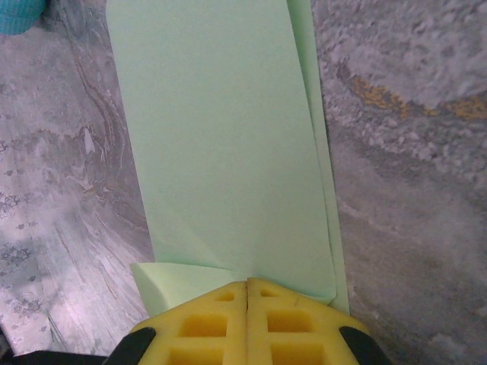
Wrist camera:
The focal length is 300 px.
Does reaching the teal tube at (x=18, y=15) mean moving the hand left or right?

Left.

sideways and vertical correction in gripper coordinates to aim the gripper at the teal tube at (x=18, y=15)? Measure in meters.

Left: 0.156m; up: 0.089m.

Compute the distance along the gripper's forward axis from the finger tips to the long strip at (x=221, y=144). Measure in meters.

0.019m.

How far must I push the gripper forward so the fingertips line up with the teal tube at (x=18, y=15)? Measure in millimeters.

164mm.

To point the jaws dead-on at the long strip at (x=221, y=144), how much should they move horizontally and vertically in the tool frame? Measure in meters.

Left: 0.008m; up: 0.043m.

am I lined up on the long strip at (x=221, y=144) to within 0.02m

No.

